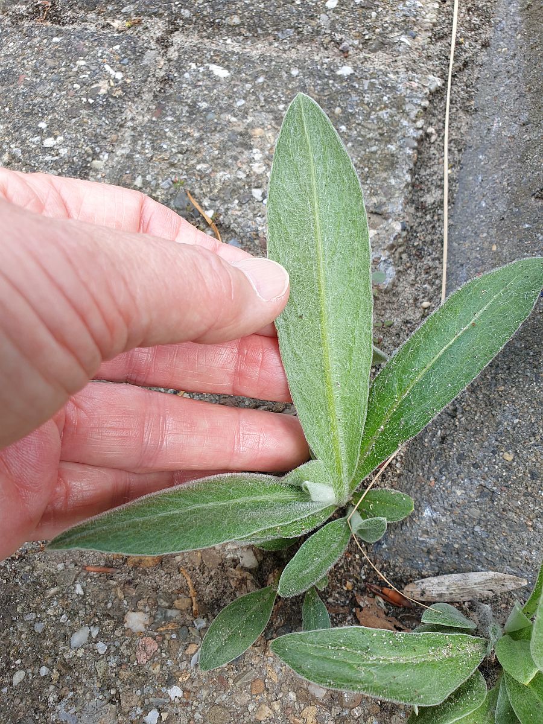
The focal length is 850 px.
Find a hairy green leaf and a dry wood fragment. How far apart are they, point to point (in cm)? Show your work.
Hairy green leaf: at (322, 285), depth ~ 20.9 cm
Dry wood fragment: at (464, 586), depth ~ 21.0 cm
Gap in the image plane ~ 8.3 cm
Depth gap = 21.0 - 20.9 = 0.1 cm
Distance = sqrt(gap in the image plane**2 + depth gap**2) = sqrt(8.3**2 + 0.1**2) = 8.3 cm
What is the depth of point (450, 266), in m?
0.248
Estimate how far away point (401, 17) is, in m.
0.272
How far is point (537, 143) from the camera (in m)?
0.247
